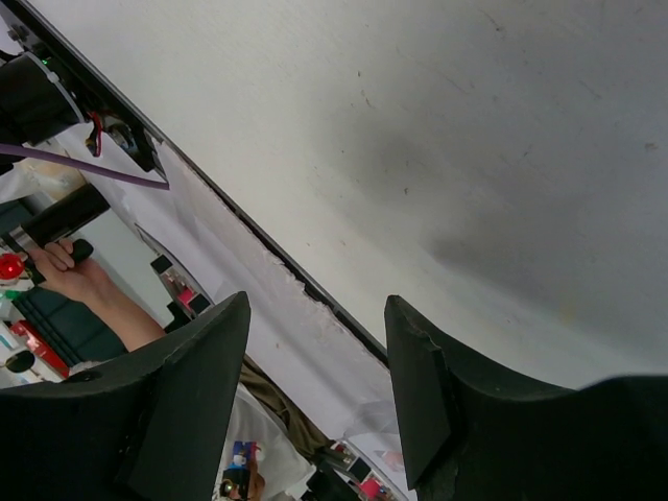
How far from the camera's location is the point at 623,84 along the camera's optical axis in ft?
0.246

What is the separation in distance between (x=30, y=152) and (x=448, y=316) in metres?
0.356

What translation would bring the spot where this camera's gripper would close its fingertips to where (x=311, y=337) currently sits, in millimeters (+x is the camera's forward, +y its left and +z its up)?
(223, 15, -57)

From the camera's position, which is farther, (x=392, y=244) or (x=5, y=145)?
(x=5, y=145)

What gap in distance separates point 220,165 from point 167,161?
90mm

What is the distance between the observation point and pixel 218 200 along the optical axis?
288mm

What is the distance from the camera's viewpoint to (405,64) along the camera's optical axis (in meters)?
0.106

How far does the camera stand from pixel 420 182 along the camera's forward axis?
0.133 metres

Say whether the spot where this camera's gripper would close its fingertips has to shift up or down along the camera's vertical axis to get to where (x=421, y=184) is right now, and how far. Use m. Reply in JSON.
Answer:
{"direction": "up", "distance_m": 0.040}

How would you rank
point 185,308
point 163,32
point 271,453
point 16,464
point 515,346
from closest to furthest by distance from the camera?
point 16,464 < point 515,346 < point 163,32 < point 185,308 < point 271,453

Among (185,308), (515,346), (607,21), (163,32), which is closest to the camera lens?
(607,21)

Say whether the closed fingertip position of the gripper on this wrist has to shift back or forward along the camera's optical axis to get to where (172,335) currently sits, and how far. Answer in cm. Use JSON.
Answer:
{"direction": "back", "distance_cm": 4.9}

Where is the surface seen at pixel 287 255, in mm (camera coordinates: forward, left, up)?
(274, 31, 1)

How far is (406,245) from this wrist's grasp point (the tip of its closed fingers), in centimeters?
4.3

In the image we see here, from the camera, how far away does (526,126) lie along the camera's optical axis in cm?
9.4

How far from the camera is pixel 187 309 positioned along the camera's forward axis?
87.4cm

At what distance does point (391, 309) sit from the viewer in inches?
5.40

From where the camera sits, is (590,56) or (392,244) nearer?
(590,56)

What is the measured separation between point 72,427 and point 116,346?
231.8cm

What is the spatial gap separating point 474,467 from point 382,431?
42.8cm

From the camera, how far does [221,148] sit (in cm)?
23.2

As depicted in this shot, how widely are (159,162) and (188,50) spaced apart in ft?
0.651

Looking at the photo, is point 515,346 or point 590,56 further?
point 515,346

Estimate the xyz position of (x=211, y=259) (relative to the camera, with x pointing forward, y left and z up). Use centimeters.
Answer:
(56.3, 17.0, -0.4)

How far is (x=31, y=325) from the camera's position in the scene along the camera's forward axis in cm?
198.5

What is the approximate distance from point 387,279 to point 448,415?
120mm

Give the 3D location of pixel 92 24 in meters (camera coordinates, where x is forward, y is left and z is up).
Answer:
(0.247, 0.148, 0.142)
